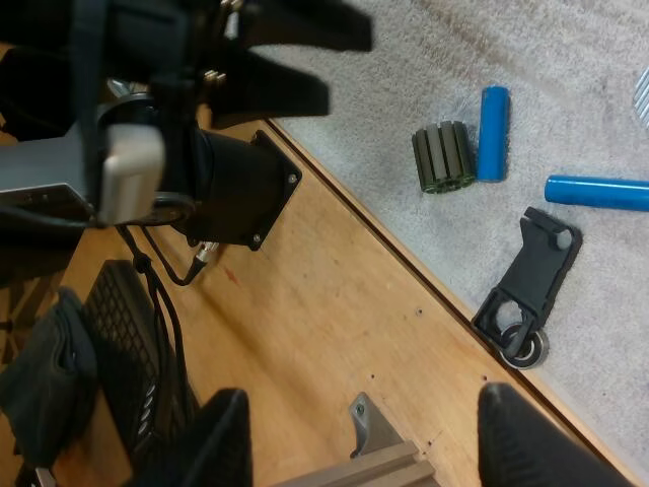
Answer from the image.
If the robot picked up the ribbed cylinder at (445, 154), it would carry it to the wooden worktop at (335, 305) by moving it to the left in the frame.
For the blue cylinder at (492, 133) to be centred across the width of the image, it must move to the left.
The vertical direction in the picture that takes the wooden worktop at (335, 305) to the ribbed cylinder at (445, 154) is up.
Looking at the image, the blue cylinder at (492, 133) is positioned relative to the wooden worktop at (335, 305) in this vertical direction: up.
